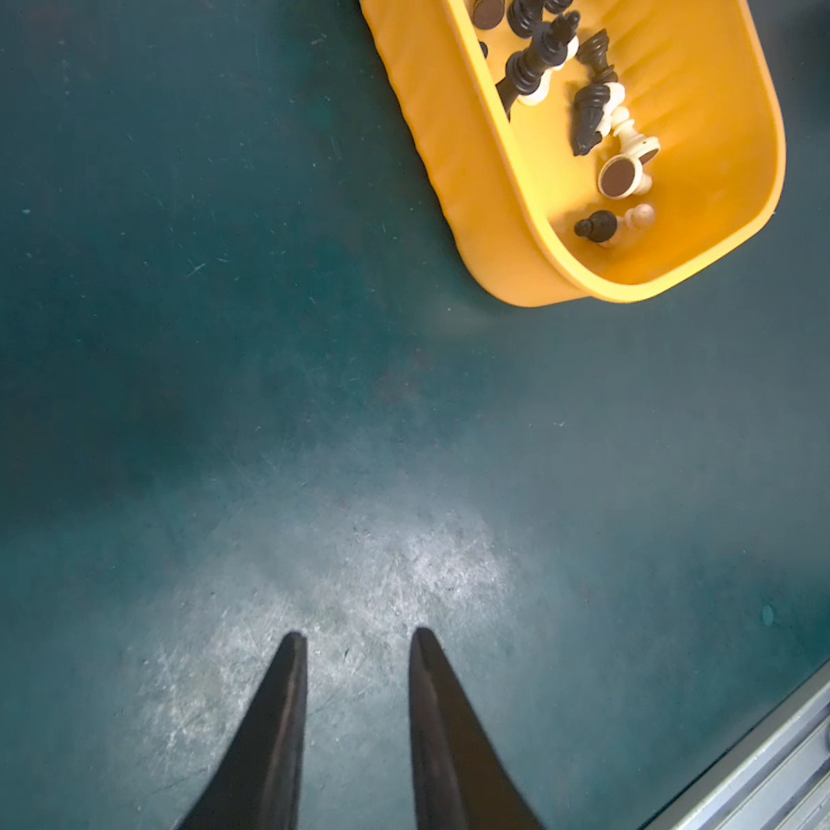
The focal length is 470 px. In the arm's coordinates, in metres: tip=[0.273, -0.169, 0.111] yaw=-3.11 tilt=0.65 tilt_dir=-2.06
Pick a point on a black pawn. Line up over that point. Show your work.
Black pawn: at (600, 226)
Where the gripper would land: (268, 559)
Offset right in the picture ~ 0.170 m
Offset up in the picture ~ 0.150 m
Picture right, in the arm's axes = (cos(yaw), sin(yaw)) = (cos(-3.11), sin(-3.11)) = (-1.000, -0.032)
Picture up, in the arm's axes = (-sin(yaw), cos(yaw)) = (0.032, -1.000)
Move = offset right * picture right + offset up * picture up = 0.170 * (-1.000, -0.032) + 0.150 * (0.032, -1.000) = (-0.165, -0.155) m
Target = tip + move = (0.273, -0.169) + (-0.165, -0.155) = (0.108, -0.324) m
Length of the move = sqrt((-0.165)**2 + (-0.155)**2) = 0.226 m
Already lined up (within 0.02 m)? 0.226 >= 0.02, so no
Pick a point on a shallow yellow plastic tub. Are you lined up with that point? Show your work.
Shallow yellow plastic tub: at (517, 191)
Where the gripper would land: (268, 559)
Offset right in the picture ~ 0.076 m
Offset up in the picture ~ 0.127 m
Picture right, in the arm's axes = (cos(yaw), sin(yaw)) = (cos(-3.11), sin(-3.11)) = (-1.000, -0.032)
Picture up, in the arm's axes = (-sin(yaw), cos(yaw)) = (0.032, -1.000)
Move = offset right * picture right + offset up * picture up = 0.076 * (-1.000, -0.032) + 0.127 * (0.032, -1.000) = (-0.072, -0.129) m
Target = tip + move = (0.273, -0.169) + (-0.072, -0.129) = (0.201, -0.298) m
Length of the move = sqrt((-0.072)**2 + (-0.129)**2) = 0.148 m
Lined up (within 0.02 m)? 0.148 >= 0.02, so no
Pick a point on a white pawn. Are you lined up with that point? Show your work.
White pawn: at (641, 145)
Where the gripper would land: (268, 559)
Offset right in the picture ~ 0.194 m
Offset up in the picture ~ 0.193 m
Picture right, in the arm's axes = (cos(yaw), sin(yaw)) = (cos(-3.11), sin(-3.11)) = (-1.000, -0.032)
Picture up, in the arm's axes = (-sin(yaw), cos(yaw)) = (0.032, -1.000)
Move = offset right * picture right + offset up * picture up = 0.194 * (-1.000, -0.032) + 0.193 * (0.032, -1.000) = (-0.188, -0.199) m
Target = tip + move = (0.273, -0.169) + (-0.188, -0.199) = (0.085, -0.368) m
Length of the move = sqrt((-0.188)**2 + (-0.199)**2) = 0.274 m
Lined up (within 0.02 m)? 0.274 >= 0.02, so no
